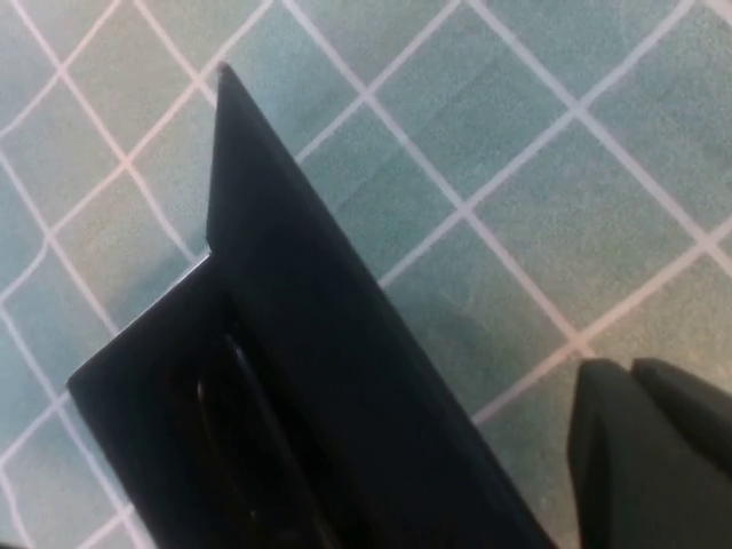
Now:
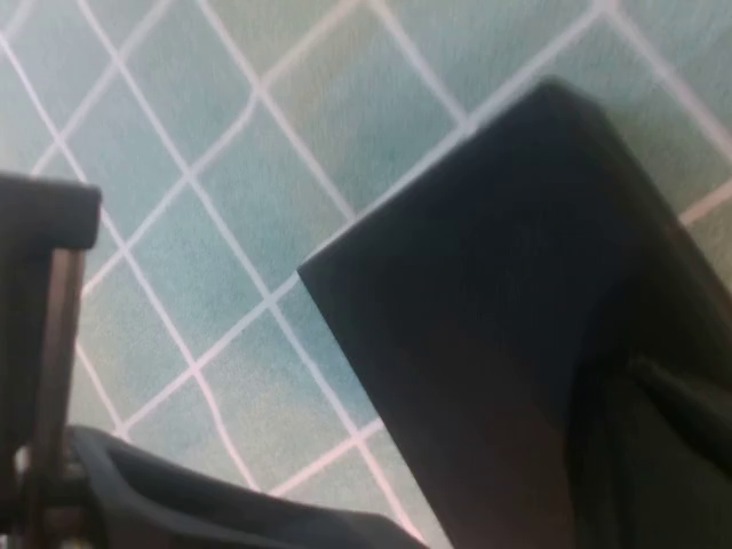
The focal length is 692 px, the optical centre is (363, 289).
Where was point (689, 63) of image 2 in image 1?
[356, 208]
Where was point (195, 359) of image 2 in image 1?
[11, 446]
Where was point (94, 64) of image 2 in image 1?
out of view
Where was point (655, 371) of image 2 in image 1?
on the gripper
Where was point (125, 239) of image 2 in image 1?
out of view
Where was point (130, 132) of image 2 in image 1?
out of view
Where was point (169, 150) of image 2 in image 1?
out of view
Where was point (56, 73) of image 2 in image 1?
out of view
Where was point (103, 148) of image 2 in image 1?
out of view
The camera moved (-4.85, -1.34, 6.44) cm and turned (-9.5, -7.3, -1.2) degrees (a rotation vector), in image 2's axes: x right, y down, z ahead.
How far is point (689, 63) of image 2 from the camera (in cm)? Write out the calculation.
Match in image 1: (356, 208)
Lens distortion: small
With the camera's turn undone = (356, 208) rotated by (9.5, 7.3, 1.2) degrees = (449, 88)
Parallax in x = 449 - 689 = -240 px
Pixels from centre = 449 - 363 = 86 px
Depth = (focal length · move right - pixels from centre · move ahead) / parallax = (692 · (-4.85) - 86 · 6.44) / (-240) = (-3356.2 - 553.84) / (-240) = -3910.04 / (-240) = 16.3 cm
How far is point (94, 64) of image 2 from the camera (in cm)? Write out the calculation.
Match in image 1: out of view, so can't triangulate
Depth ≈ 26.8 cm
